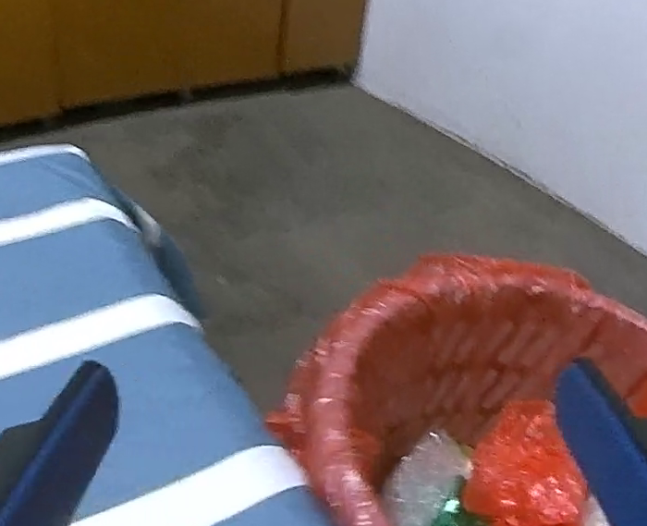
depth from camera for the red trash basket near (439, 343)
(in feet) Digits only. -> 1.3
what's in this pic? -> A red-lined basket with crumpled plastic in it, next to a blue and white striped fabric surface, with gripper fingers at the bottom edges.
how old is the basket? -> Can't tell its age from a photo.
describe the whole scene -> Indoor view of a grey floor with a white wall on the right and brown panels along the back. A blue fabric-covered surface with white stripes is on the left, and a basket lined in red plastic with some crumpled plastic inside is at the lower right. Two dark blue gripper fingers poke in from the sides.
